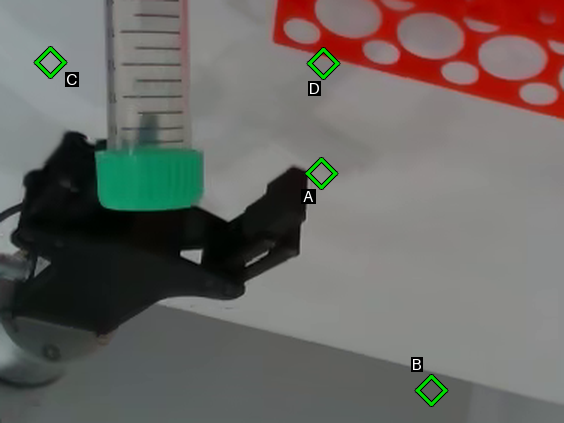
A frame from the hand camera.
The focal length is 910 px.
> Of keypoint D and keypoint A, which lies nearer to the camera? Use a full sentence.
The nearer to the camera, of keypoint D and keypoint A, is keypoint D.
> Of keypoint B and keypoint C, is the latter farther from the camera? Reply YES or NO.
NO
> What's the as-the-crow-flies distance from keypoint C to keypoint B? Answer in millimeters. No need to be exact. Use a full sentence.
Keypoint C and keypoint B are 693 millimeters apart.
